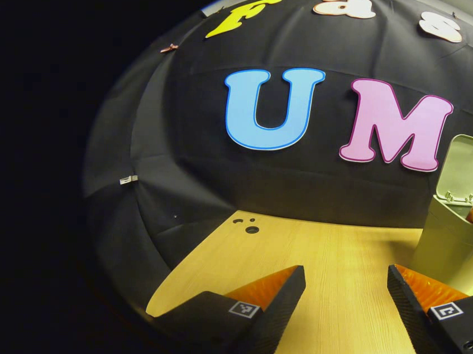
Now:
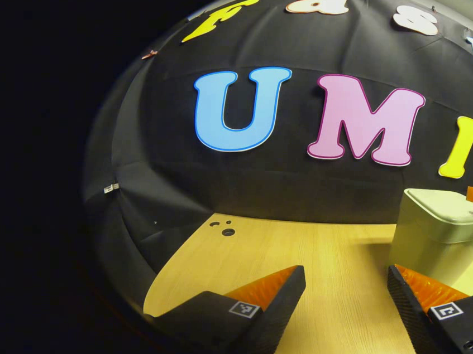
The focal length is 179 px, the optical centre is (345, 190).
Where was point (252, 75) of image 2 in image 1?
[286, 75]
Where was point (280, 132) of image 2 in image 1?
[312, 133]
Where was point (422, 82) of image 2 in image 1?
[450, 89]
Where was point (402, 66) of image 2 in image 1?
[431, 73]
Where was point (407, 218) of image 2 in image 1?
[435, 223]
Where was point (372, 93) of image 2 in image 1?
[403, 99]
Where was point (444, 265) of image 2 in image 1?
[464, 271]
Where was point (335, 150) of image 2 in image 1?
[366, 154]
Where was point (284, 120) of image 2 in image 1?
[316, 121]
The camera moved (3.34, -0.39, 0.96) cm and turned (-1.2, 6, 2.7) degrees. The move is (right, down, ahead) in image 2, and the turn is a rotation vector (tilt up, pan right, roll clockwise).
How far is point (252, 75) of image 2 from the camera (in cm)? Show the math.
Same point in image 1: (286, 75)
Lens distortion: too large to triangulate
Depth ≈ 36.8 cm
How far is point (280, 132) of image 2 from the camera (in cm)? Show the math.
Same point in image 1: (312, 133)
Lens distortion: too large to triangulate
Depth ≈ 47.2 cm
